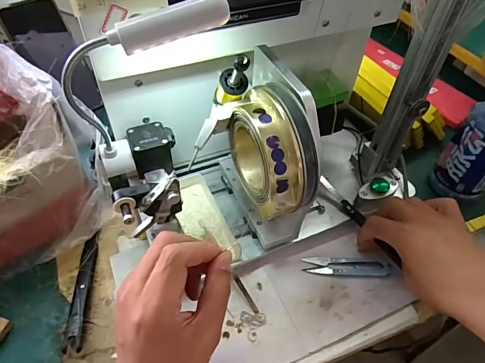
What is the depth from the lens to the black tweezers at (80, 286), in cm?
40.0
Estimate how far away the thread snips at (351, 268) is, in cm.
43.2
